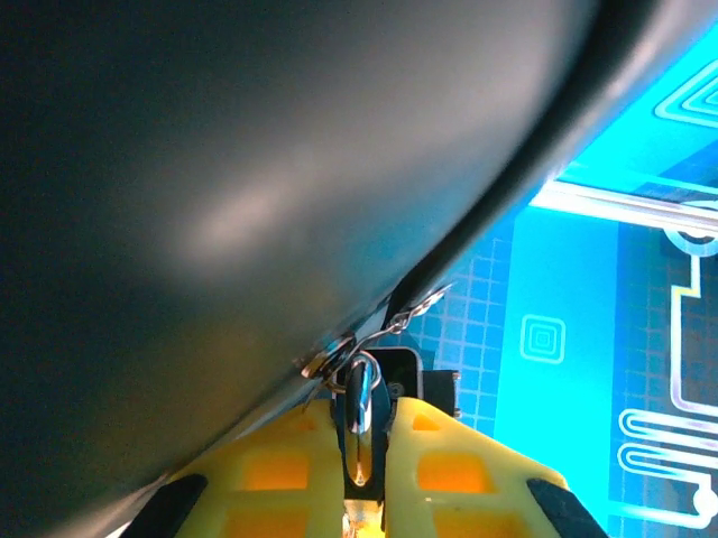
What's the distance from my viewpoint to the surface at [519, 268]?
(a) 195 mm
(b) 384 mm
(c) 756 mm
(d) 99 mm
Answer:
c
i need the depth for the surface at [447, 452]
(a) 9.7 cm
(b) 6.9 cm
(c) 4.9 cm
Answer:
b
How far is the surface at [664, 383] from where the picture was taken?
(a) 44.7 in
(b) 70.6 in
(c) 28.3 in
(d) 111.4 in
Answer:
c
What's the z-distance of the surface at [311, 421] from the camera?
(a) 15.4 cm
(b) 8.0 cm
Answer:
b
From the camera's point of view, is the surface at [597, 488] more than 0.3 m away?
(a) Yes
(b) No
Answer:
a
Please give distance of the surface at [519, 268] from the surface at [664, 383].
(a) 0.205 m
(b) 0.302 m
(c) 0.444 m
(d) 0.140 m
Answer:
b
